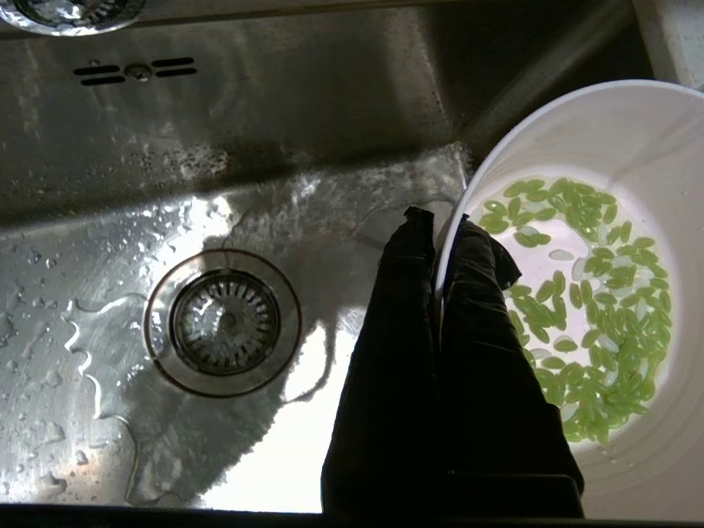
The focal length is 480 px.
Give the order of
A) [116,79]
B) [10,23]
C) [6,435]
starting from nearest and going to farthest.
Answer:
[10,23] < [116,79] < [6,435]

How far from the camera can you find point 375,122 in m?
0.336

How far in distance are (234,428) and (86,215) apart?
0.195 m

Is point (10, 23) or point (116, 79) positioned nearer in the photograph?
point (10, 23)

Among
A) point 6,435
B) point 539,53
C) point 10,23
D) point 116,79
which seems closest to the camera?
point 10,23

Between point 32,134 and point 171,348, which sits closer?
point 32,134

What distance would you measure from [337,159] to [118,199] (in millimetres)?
165

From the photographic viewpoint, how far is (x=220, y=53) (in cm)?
22.2

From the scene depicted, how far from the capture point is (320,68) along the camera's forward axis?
252 millimetres

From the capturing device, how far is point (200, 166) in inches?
13.26

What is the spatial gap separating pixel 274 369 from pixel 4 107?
0.244 meters

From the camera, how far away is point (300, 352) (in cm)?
39.2

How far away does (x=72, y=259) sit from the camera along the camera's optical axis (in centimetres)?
36.4

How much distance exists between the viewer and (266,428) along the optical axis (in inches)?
15.03

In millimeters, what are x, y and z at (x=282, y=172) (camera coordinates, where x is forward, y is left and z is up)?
(385, 54, 72)

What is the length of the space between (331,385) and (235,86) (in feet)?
0.796

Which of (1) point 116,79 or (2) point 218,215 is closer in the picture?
(1) point 116,79

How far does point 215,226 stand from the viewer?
15.19 inches

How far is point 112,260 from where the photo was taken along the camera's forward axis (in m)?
0.370

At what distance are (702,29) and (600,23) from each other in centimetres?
4.7

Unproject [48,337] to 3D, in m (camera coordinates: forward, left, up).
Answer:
(0.357, 0.218, -0.053)

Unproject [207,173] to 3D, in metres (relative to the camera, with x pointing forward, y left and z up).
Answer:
(0.354, 0.104, 0.066)

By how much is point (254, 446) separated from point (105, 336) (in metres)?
0.140
